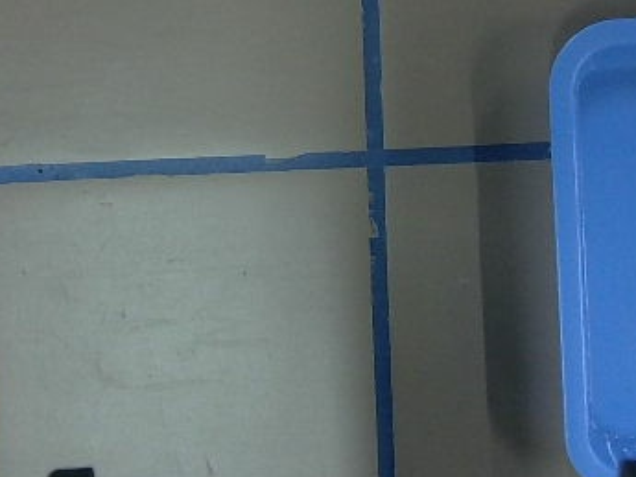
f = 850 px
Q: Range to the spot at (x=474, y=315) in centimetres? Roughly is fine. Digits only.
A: 51
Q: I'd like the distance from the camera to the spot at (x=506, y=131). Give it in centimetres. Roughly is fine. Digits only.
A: 50
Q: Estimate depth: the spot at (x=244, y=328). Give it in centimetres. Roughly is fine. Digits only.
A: 51
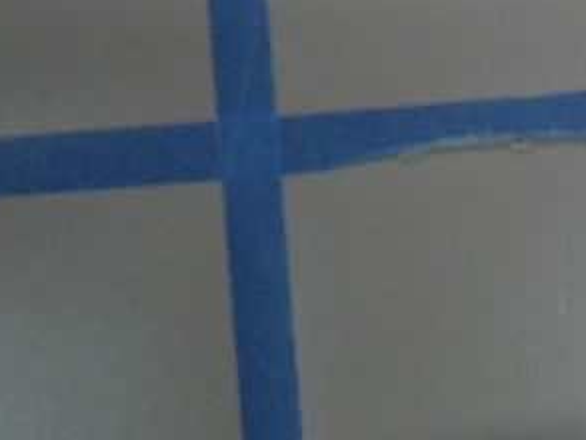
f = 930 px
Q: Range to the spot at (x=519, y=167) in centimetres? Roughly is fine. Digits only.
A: 16
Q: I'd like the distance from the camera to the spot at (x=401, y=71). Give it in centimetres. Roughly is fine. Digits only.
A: 17
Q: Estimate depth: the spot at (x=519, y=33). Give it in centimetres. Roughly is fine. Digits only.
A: 17
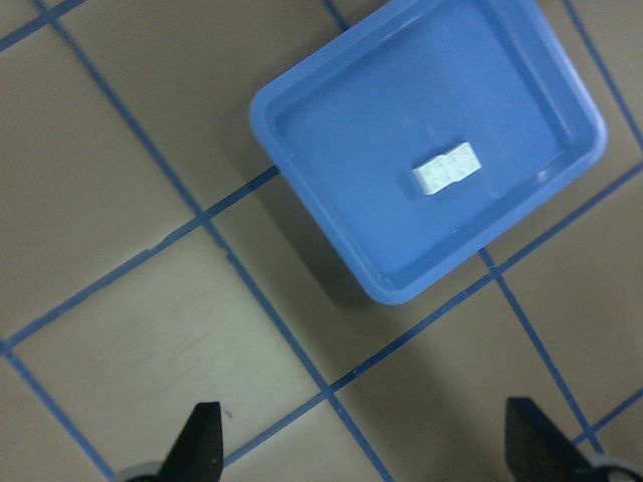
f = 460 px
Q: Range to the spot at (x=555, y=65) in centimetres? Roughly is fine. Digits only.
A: 51
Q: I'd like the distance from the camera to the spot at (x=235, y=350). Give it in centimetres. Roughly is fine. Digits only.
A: 52
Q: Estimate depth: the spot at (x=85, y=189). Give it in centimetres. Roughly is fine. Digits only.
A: 48
